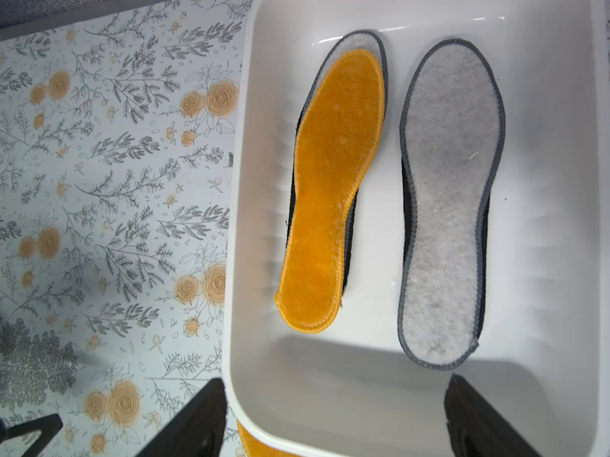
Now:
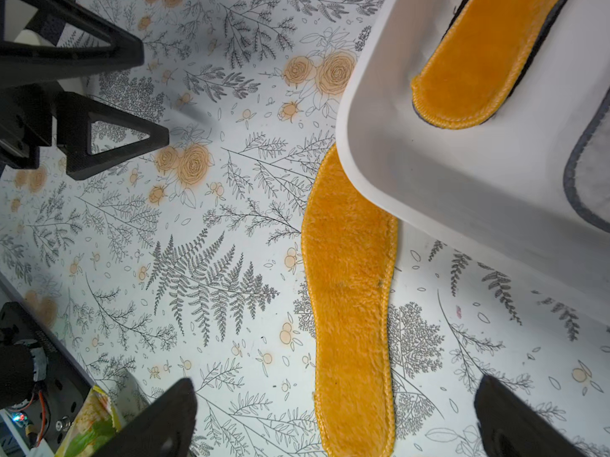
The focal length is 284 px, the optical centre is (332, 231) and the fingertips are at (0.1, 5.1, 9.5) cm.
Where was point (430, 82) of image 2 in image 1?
[287, 298]
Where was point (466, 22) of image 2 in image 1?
[295, 244]
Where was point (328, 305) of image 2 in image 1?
out of view
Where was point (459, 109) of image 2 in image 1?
[313, 317]
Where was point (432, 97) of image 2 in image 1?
[293, 311]
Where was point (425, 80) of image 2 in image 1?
[283, 296]
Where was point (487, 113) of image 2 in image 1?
[333, 314]
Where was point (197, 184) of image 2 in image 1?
[134, 420]
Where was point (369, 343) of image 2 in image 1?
out of view
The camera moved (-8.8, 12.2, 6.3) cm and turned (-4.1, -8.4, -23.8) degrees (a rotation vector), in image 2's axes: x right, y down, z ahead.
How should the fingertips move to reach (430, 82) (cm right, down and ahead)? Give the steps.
In image 1: (287, 298)
Lens distortion: small, but non-square pixels can throw off triangulation
Depth ≈ 19.4 cm
Right of the camera ≈ 6.7 cm
Down from the camera ≈ -9.6 cm
From the fingertips = (right, down, depth) - fingertips = (6.7, -9.6, 19.4) - (0.1, 5.1, 9.5) = (6.6, -14.7, 9.9) cm
Between the fingers? no
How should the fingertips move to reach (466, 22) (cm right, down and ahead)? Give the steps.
In image 1: (295, 244)
Lens distortion: small
Corrected for the turn = (295, 244) rotated by (4.1, 8.4, 23.8) degrees = (338, 217)
Shift in y = 217 - 22 = 195 px
Pixels from centre = 217 - 231 = -14 px
Depth = (focal length × move down - pixels from centre × move ahead) / shift = (284 × 12.2 - (-14) × 6.3) / 195 = (3464.8 - (-88.2)) / 195 = 3553 / 195 = 18.2 cm
Right of the camera ≈ 8.6 cm
Down from the camera ≈ -12.6 cm
From the fingertips = (right, down, depth) - fingertips = (8.6, -12.6, 18.2) - (0.1, 5.1, 9.5) = (8.5, -17.7, 8.7) cm
Between the fingers? no
